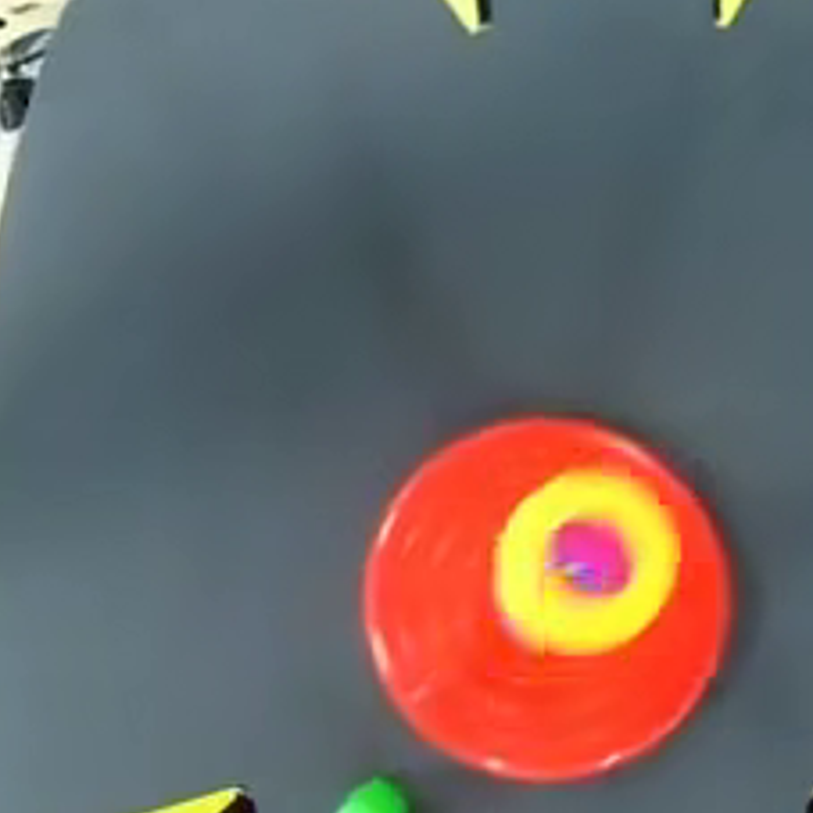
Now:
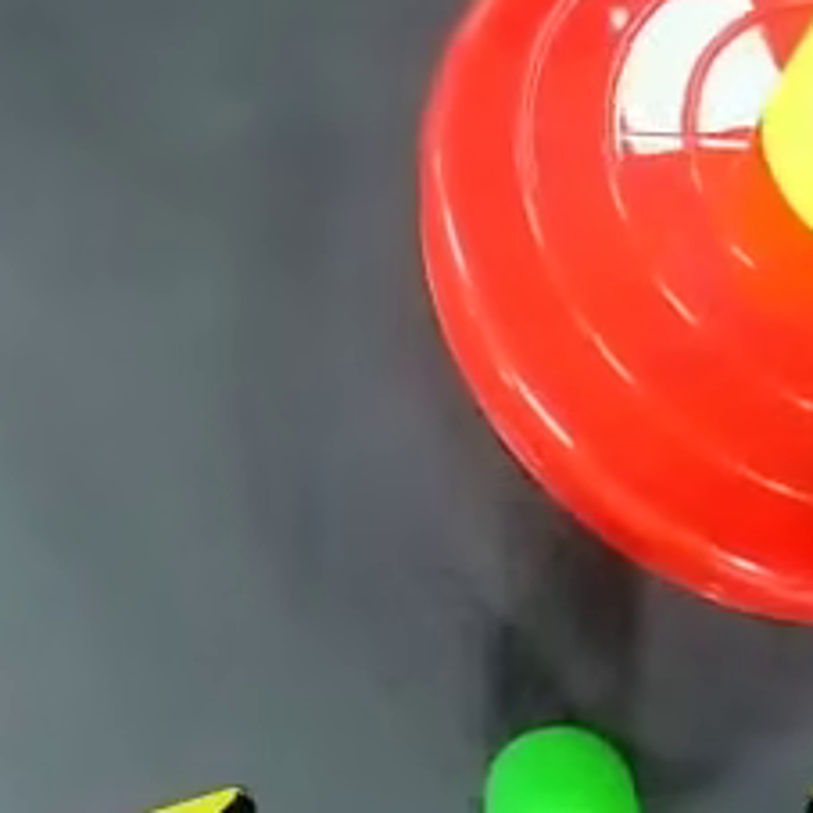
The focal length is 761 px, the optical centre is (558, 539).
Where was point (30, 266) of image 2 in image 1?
[207, 534]
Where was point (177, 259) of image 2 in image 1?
[279, 562]
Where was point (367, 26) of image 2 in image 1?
[374, 467]
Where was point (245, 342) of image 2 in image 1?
[303, 610]
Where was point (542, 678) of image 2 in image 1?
[391, 766]
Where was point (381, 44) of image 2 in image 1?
[379, 481]
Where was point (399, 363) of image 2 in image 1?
[362, 637]
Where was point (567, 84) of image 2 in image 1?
[438, 553]
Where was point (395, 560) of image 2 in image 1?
[346, 710]
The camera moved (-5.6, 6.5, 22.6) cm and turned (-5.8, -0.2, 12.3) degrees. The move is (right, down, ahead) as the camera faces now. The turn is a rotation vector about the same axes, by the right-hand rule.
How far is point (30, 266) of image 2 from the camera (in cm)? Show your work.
Same point in image 1: (207, 534)
Lens distortion: too large to triangulate
Estimated depth: about 14.0 cm
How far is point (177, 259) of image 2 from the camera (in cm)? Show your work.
Same point in image 1: (279, 562)
Lens distortion: too large to triangulate
Estimated depth: about 14.0 cm
